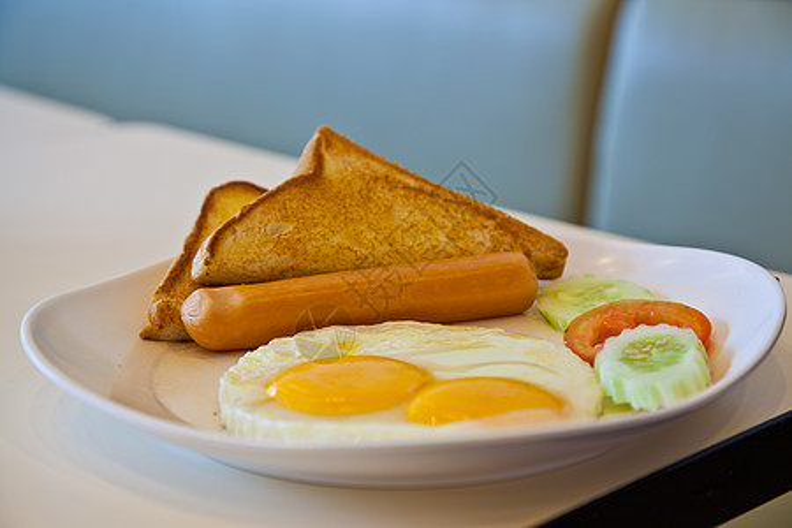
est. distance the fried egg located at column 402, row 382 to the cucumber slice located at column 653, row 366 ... 0.079 meters.
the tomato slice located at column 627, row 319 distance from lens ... 0.497 meters.
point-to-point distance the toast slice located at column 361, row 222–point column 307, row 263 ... 0.030 meters.
